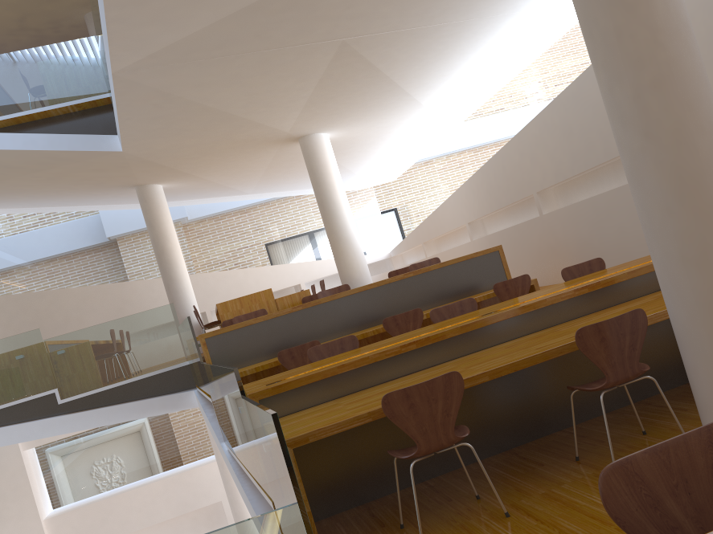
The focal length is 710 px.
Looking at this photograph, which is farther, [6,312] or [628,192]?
[6,312]

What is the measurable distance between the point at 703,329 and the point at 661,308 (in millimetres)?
786

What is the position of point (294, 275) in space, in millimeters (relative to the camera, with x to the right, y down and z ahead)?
(-1210, 159, 13970)

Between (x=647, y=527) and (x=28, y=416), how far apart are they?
900 cm

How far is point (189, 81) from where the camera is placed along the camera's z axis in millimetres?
6746

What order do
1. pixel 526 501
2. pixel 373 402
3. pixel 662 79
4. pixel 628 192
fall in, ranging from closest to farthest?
1. pixel 662 79
2. pixel 526 501
3. pixel 373 402
4. pixel 628 192

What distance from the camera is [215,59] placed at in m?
6.30

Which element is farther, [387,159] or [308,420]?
[387,159]

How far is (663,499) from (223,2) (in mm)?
4790

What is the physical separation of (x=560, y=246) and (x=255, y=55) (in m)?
3.78

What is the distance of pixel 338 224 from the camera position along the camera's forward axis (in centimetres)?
991

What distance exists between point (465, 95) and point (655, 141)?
6.55 m

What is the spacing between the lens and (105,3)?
4.72 m

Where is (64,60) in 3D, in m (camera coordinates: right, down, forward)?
(-3.71, -2.63, 9.19)

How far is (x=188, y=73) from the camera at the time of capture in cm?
652

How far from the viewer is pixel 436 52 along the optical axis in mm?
7407

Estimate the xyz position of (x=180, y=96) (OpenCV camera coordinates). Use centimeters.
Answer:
(-175, -169, 714)

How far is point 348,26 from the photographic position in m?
6.23

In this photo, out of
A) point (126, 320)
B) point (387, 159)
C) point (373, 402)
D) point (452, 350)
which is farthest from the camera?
point (387, 159)

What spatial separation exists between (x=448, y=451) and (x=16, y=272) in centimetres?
1140

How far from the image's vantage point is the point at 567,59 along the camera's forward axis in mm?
6849

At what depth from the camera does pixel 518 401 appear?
4.21 metres

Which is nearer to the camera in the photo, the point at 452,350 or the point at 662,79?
the point at 662,79
